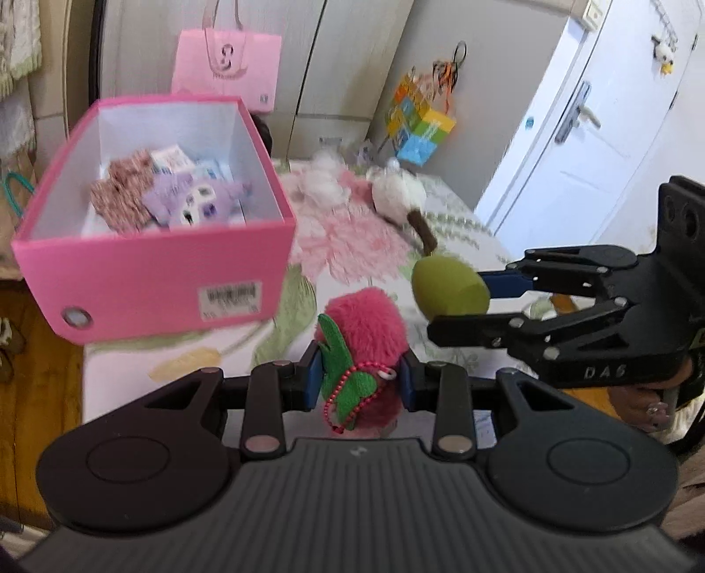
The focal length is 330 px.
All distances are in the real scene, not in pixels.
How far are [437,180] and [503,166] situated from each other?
11.84 inches

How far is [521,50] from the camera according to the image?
2.140 feet

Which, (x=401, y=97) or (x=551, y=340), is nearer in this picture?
(x=551, y=340)

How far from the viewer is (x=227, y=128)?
15.51 inches

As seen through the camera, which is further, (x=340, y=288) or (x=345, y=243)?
(x=345, y=243)

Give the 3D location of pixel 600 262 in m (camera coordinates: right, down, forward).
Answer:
(0.164, -0.006, 0.176)

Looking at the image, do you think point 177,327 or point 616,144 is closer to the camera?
point 177,327

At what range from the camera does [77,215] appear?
0.24 metres

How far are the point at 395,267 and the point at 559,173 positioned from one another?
2.801 feet

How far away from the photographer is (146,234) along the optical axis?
16.2 cm

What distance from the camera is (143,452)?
0.05m

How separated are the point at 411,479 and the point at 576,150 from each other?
3.731 feet

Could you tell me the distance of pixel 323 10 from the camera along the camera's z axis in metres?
0.83

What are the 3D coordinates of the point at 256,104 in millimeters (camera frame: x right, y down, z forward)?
(-293, -488, 839)

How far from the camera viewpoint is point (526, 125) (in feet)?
2.37

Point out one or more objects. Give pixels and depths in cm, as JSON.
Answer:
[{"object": "purple plush", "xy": [198, 203], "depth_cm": 29.7}, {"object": "pink box", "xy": [154, 282], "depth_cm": 18.9}, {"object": "fluffy pink cloth", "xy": [365, 323], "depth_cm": 13.4}]

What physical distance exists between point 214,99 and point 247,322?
0.30 metres

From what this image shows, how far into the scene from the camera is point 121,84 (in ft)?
2.22
